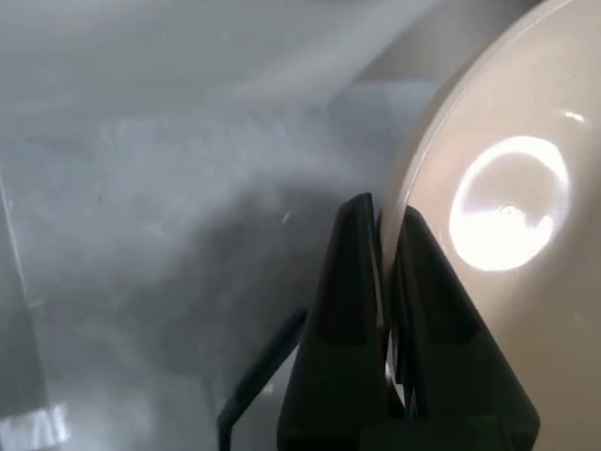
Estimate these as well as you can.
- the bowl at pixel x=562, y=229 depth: 165 millimetres
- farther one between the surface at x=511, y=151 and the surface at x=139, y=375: The surface at x=139, y=375
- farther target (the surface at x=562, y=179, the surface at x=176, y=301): The surface at x=176, y=301
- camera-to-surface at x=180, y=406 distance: 710 millimetres
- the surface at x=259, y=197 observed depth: 682 millimetres
